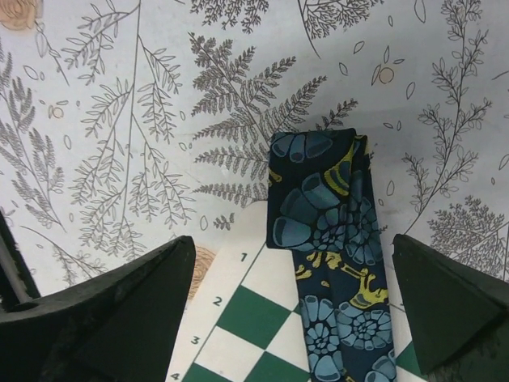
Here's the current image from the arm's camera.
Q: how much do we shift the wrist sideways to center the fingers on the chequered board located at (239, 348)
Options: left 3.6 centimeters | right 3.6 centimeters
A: left 3.6 centimeters
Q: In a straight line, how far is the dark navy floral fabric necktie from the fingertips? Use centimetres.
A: 1.7 centimeters
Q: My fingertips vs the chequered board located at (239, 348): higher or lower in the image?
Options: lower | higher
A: higher
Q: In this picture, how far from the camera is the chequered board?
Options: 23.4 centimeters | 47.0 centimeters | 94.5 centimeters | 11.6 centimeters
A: 23.4 centimeters
